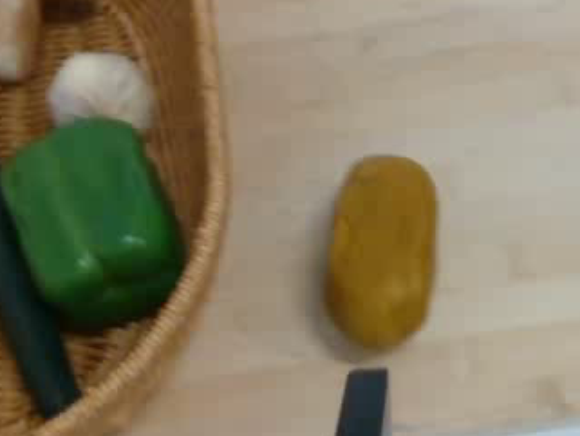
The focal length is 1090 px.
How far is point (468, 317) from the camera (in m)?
0.52
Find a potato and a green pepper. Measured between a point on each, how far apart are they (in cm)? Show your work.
Potato: at (380, 277), depth ~ 47.2 cm
Green pepper: at (91, 208), depth ~ 46.8 cm
Difference in the image plane ~ 12.6 cm
Depth difference = 47.2 - 46.8 = 0.4 cm
Distance = sqrt(difference in the image plane**2 + depth difference**2) = sqrt(12.6**2 + 0.4**2) = 12.6 cm
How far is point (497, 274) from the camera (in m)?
0.53
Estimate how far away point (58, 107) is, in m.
0.53
